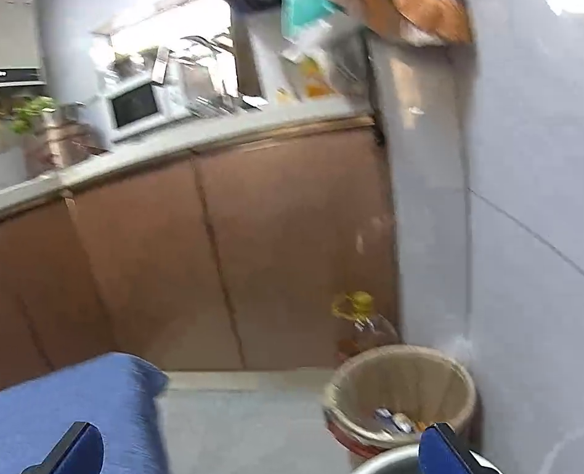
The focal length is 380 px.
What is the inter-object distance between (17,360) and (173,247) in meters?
0.53

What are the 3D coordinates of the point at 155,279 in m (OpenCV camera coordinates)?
(-0.394, 0.116, 1.047)

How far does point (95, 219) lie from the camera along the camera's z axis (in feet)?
3.37

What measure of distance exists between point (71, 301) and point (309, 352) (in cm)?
72.5

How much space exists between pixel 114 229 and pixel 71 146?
0.57 m

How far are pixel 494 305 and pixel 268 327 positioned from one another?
0.64m

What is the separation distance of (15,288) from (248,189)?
657mm

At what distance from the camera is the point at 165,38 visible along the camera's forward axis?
152.4 cm

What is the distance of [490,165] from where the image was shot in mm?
510

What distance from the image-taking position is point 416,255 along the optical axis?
0.72 meters

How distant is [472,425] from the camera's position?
63.6 centimetres

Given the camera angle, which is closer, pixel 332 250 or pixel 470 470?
pixel 470 470

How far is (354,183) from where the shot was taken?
87.7 centimetres

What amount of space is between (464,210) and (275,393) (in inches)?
30.39

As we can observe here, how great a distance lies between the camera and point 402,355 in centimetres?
74.5

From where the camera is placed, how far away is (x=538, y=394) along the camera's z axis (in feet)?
1.16

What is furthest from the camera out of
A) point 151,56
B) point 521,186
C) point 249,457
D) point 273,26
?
point 151,56

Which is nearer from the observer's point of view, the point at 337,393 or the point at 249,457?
the point at 337,393

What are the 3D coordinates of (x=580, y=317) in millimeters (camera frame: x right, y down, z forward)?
(263, 55, 265)

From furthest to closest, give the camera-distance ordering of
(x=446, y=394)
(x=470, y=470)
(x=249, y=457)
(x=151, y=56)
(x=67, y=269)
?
(x=151, y=56) → (x=67, y=269) → (x=249, y=457) → (x=446, y=394) → (x=470, y=470)

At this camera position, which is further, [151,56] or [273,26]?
[151,56]

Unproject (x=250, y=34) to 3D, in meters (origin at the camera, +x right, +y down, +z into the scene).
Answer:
(-0.140, -0.795, 1.316)

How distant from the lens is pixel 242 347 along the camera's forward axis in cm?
106.4
